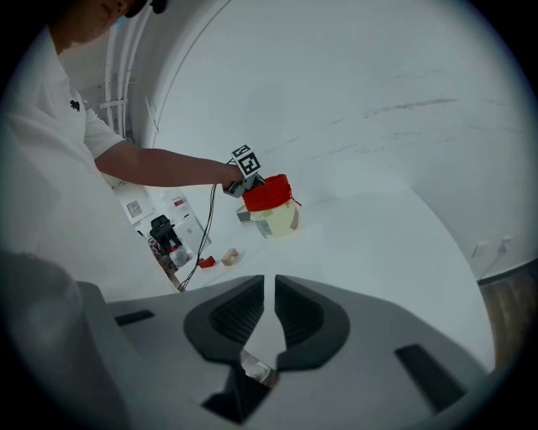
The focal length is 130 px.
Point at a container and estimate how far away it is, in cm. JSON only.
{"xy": [271, 205], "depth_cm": 39.2}
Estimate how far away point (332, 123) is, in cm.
38.8
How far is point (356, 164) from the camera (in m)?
0.417
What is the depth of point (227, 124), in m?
0.622
